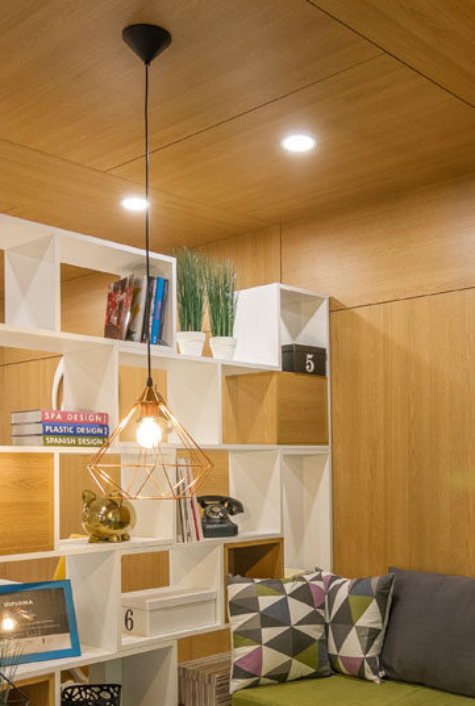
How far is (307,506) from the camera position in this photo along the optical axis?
4.10 meters

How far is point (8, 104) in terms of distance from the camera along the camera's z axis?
312cm

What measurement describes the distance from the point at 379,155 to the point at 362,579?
5.87 feet

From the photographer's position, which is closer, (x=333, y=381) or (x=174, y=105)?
(x=174, y=105)

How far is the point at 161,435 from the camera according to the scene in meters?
2.64

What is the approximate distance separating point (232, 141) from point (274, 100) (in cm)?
40

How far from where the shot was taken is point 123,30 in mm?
2559

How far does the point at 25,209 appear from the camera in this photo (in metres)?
4.39

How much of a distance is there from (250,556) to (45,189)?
1947 millimetres

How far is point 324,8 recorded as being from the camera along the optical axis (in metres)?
2.39

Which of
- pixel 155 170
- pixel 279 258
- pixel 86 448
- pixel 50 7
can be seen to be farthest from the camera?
pixel 279 258

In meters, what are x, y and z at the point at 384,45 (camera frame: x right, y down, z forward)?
(0.44, -0.90, 2.56)

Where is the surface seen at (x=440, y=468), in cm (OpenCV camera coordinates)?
(89, 51, 357)

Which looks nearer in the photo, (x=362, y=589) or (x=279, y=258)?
(x=362, y=589)

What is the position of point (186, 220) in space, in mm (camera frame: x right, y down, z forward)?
(-252, -664, 4433)

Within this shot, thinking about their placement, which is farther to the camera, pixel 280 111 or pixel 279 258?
pixel 279 258

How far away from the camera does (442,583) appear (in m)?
3.27

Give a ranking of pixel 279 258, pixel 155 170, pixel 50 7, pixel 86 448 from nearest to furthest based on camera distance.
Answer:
pixel 50 7, pixel 86 448, pixel 155 170, pixel 279 258

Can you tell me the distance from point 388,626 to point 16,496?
158cm

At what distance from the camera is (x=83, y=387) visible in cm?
321

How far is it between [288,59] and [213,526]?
1850mm

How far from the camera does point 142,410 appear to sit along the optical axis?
8.77 ft

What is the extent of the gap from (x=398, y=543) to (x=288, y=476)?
644 mm
